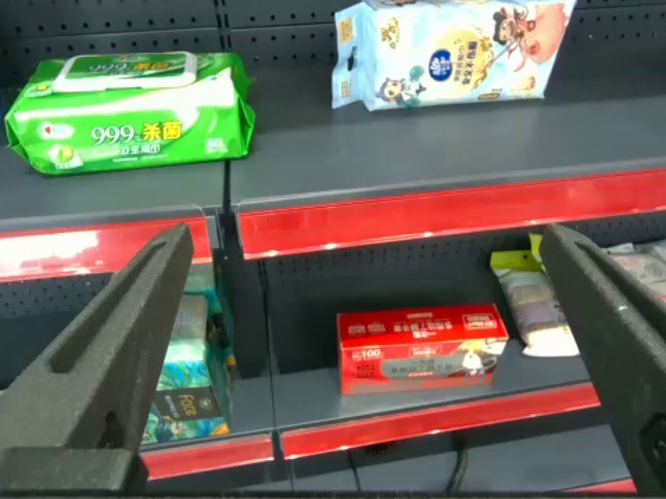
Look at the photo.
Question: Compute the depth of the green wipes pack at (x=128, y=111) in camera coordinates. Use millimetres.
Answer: 388 mm, roughly.

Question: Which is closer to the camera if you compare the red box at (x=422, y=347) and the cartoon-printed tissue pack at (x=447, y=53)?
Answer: Should be the cartoon-printed tissue pack.

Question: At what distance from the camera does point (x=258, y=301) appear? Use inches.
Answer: It's roughly 33.4 in from the lens.

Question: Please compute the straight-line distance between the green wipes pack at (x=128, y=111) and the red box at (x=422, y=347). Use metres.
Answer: Looks like 0.462 m.

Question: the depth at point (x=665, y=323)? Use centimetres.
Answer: I'd estimate 9.1 cm.

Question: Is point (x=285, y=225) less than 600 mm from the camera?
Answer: yes

